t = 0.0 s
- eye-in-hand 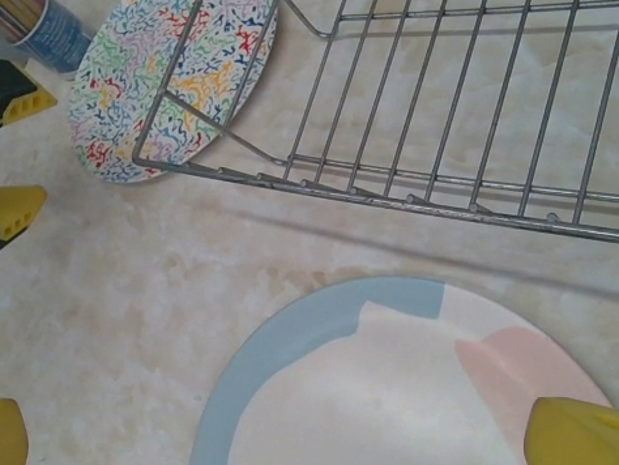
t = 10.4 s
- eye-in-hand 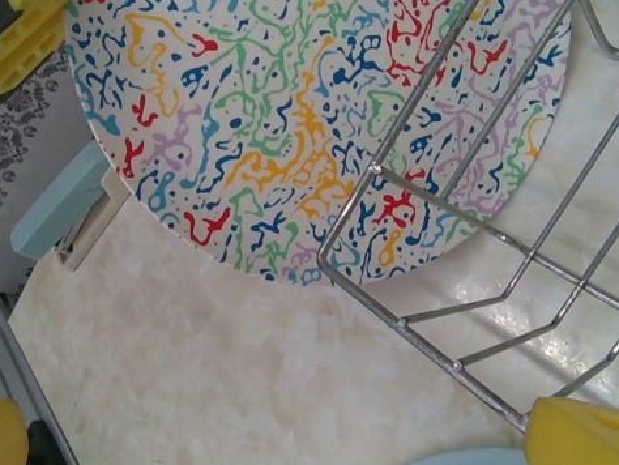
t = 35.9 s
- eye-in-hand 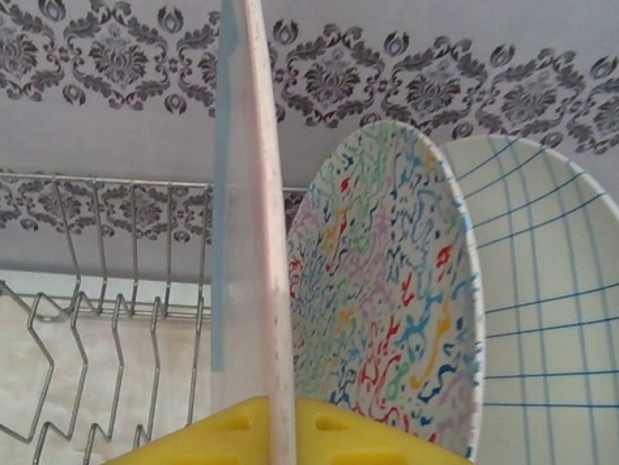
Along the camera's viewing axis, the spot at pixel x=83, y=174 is 34.5 cm out.
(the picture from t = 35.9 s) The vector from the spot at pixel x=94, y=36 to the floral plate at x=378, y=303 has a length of 20.1 cm.
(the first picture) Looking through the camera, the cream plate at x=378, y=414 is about 29.4 cm away.
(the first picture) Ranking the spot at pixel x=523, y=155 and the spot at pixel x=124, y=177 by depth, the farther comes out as the spot at pixel x=124, y=177.
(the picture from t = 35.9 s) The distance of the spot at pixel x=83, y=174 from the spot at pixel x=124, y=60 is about 10.4 cm.
